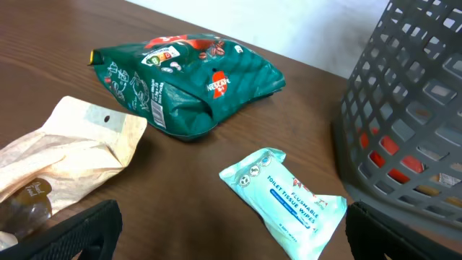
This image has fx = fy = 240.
To lose sight of the beige pouch as quickly as possible by panning, which way should the camera go, right or left?
a. left
b. right
b

If the beige pouch were dragged vertically to the bottom of the photo, would the bottom-right quarter contain it?
a. yes
b. no
b

Within the frame, could more equal-width items be lined up side by side to the left of the light blue wipes packet at pixel (302, 215) than to its right?
a. yes
b. no
a

Suppose the image is rotated 180 degrees. Which of the beige pouch or the light blue wipes packet at pixel (302, 215) would end up nearer the top edge?
a. the light blue wipes packet
b. the beige pouch
a

Drag the light blue wipes packet at pixel (302, 215) horizontally toward the nearest side edge of the frame. Which of its sides is at the back, left or right?
a. left
b. right
a

